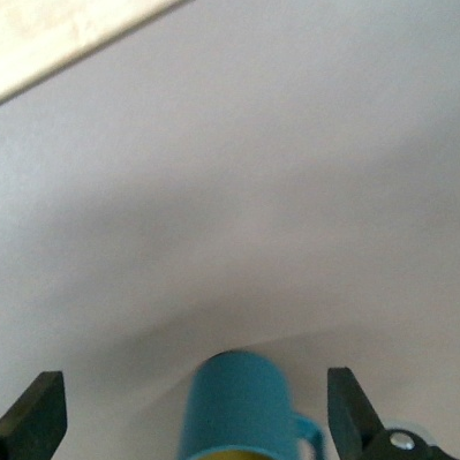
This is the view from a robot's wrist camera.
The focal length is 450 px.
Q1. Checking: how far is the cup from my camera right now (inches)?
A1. Its depth is about 9.2in.

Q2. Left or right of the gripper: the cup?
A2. right

